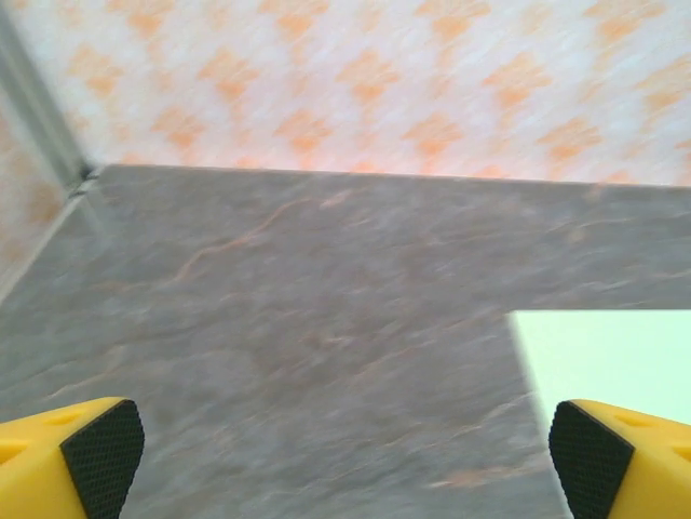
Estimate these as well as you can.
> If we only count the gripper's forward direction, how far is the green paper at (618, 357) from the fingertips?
Close to 187 mm.
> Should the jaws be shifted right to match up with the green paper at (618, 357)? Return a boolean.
true
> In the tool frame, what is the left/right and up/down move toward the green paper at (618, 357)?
Go 205 mm right and 131 mm down.
